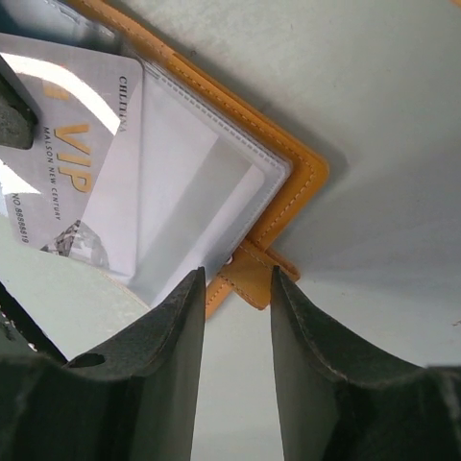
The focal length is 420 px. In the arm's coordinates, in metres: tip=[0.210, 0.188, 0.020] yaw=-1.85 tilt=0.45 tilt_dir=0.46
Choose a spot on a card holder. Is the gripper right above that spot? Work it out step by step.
Card holder: pixel (244, 276)
Going straight down, the gripper lands at: (238, 274)
Offset right in the picture ≈ 0.002 m
Offset up in the picture ≈ 0.000 m
Picture right, in the arm's axes = (cos(yaw), sin(yaw)) = (cos(-1.85), sin(-1.85)) = (-0.276, -0.961)
Picture up, in the arm's axes = (-sin(yaw), cos(yaw)) = (0.961, -0.276)
Move = offset right × picture right + offset up × picture up = 0.002 × (-0.276, -0.961) + 0.000 × (0.961, -0.276) = (-0.001, -0.002) m
Target = tip + move = (0.210, 0.188) + (-0.001, -0.002) = (0.209, 0.186) m
Distance to move = √((-0.001)² + (-0.002)²) = 0.002 m
Lined up (within 0.02 m)? 0.002 < 0.02, so yes
